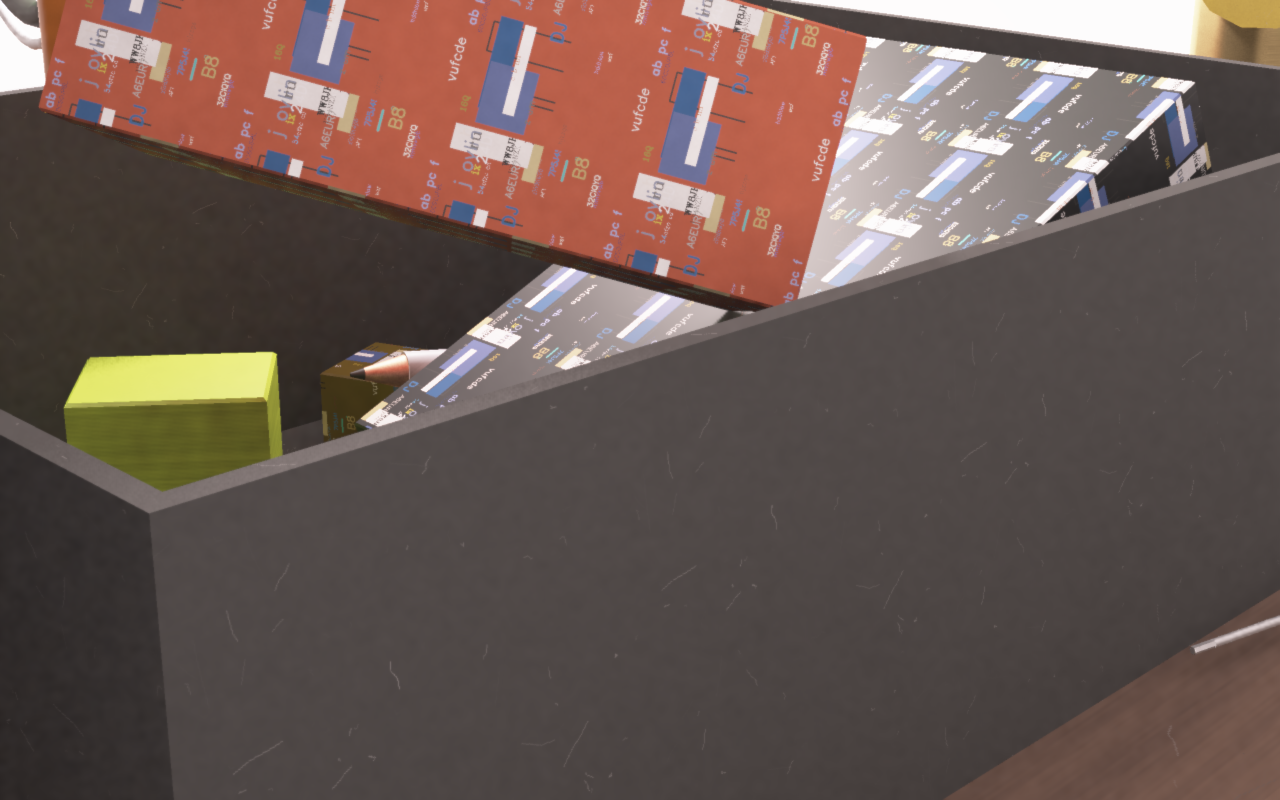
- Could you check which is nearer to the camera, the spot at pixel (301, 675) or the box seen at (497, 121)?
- The spot at pixel (301, 675)
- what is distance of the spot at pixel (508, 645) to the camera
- Roughly 41.9 centimeters
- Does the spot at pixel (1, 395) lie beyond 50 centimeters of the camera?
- Yes
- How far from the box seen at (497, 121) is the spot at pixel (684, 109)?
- Roughly 5.2 centimeters
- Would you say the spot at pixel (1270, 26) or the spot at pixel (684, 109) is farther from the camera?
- The spot at pixel (1270, 26)
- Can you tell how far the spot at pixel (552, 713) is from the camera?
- Roughly 43.5 centimeters
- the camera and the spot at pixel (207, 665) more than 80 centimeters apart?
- No
